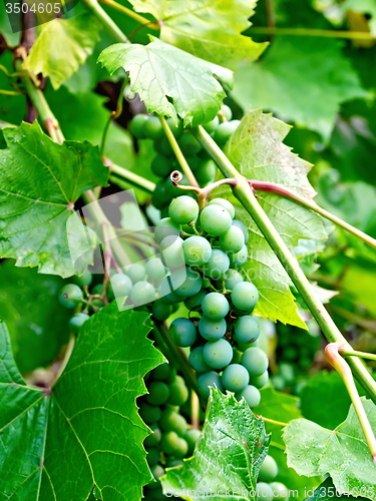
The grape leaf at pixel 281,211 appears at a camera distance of 33 cm.
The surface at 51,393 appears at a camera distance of 33 cm.
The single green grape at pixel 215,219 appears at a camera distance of 29 cm.
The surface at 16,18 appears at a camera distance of 39 cm.
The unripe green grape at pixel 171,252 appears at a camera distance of 29 cm.
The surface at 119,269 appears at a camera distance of 34 cm.
